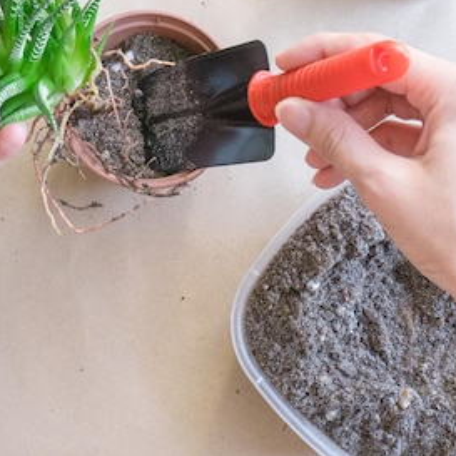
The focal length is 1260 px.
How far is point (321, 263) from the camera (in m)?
0.643
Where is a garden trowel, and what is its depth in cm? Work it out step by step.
Pixel: (244, 101)
Edge pixels: (147, 127), (408, 54)
Apparent span = √((408 - 147)² + (127 - 54)²) = 271 px
Real span ≈ 13.2 cm
Depth = focal length × real span / apparent span = 1260 × 13.2 / 271 = 61.4 cm
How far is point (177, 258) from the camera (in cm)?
69.0
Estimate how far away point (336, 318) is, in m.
0.652
